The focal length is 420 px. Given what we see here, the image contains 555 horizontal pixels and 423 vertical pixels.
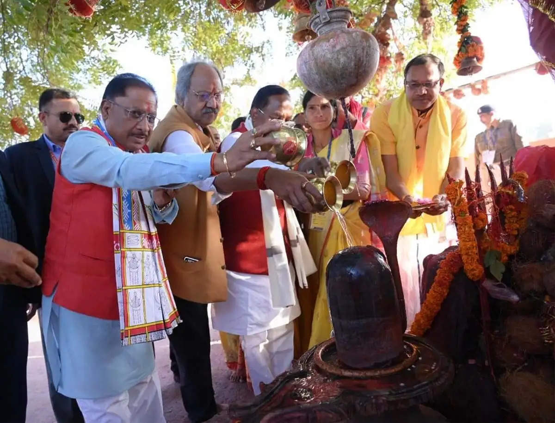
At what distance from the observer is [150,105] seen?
202cm

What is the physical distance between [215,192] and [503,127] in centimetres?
650

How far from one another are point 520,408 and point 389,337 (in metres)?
0.66

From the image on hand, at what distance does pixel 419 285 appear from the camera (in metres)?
3.45

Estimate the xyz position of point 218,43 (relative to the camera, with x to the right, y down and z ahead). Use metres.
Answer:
(-0.85, -2.41, 6.10)

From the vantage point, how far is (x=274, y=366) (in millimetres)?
2906

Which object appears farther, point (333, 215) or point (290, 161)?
point (333, 215)

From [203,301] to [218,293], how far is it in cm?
10

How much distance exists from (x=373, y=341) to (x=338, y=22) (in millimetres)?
1316

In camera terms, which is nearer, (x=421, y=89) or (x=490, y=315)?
(x=490, y=315)

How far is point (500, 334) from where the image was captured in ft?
6.30

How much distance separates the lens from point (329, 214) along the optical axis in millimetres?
3150

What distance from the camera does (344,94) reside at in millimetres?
1857

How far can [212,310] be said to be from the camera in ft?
9.58

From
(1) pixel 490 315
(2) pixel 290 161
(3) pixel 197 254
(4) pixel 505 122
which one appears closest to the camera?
(2) pixel 290 161

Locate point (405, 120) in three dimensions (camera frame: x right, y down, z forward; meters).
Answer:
(1.04, -0.74, 3.42)

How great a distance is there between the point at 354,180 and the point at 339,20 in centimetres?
75

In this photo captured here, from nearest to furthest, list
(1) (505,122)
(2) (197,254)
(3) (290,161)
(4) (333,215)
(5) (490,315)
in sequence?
(3) (290,161) < (5) (490,315) < (2) (197,254) < (4) (333,215) < (1) (505,122)

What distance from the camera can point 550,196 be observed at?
195 centimetres

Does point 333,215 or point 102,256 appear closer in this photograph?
point 102,256

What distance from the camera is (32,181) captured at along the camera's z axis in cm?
274

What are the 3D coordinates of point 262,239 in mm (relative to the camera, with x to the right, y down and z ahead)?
(-101, 180, 2773)

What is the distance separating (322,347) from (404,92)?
2411mm
